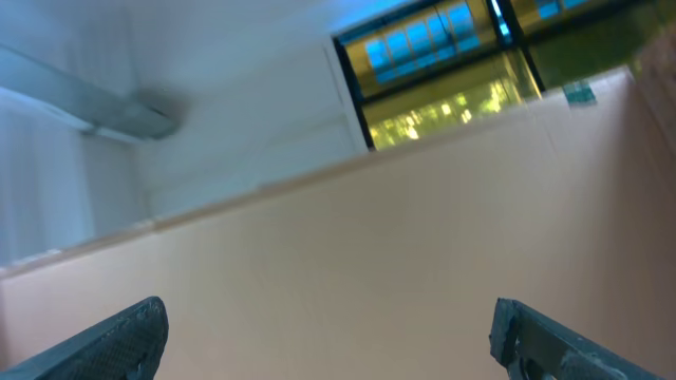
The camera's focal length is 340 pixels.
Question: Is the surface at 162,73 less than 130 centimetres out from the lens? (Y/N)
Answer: N.

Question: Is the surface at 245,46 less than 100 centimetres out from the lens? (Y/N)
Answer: N.

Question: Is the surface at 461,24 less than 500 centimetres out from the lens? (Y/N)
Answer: Y.

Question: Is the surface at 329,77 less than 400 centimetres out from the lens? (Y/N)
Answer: Y.

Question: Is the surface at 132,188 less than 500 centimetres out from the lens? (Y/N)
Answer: Y.

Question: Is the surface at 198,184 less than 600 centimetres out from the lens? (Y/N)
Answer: Y.

